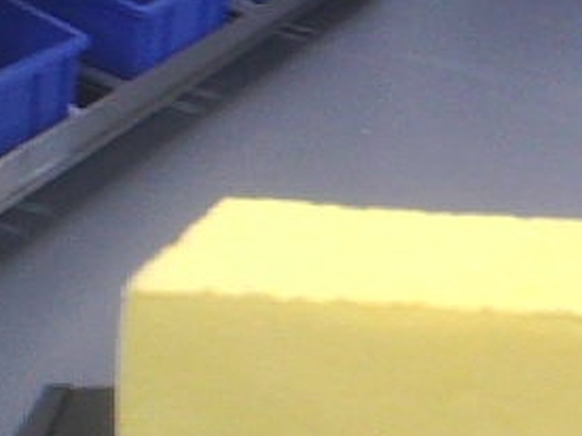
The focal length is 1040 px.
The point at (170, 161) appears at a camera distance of 2213 millimetres.
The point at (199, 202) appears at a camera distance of 2070 millimetres.
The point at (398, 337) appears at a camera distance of 82 millimetres.
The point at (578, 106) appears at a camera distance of 2504 millimetres.
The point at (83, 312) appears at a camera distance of 1781 millimetres.
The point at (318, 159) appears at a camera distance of 2243 millimetres.
